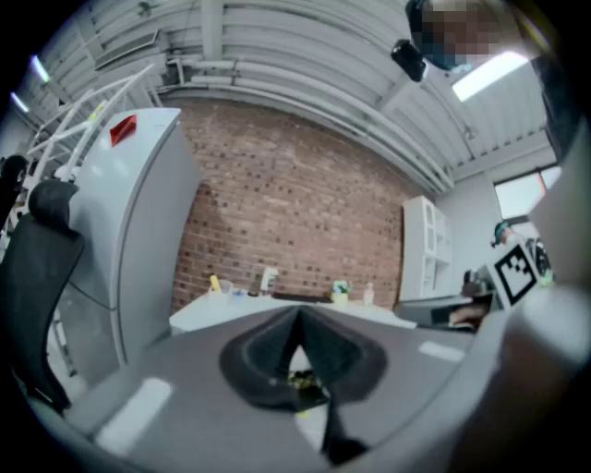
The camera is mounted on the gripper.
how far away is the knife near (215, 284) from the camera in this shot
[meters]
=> 0.593 m from the camera.
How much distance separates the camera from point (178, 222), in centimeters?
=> 70.2 cm.
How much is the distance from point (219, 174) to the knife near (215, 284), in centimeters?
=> Just about 83.4 cm.
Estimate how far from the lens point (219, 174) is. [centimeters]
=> About 95.8 cm.
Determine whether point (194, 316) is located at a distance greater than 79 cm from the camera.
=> no
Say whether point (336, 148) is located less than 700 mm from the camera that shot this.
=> no
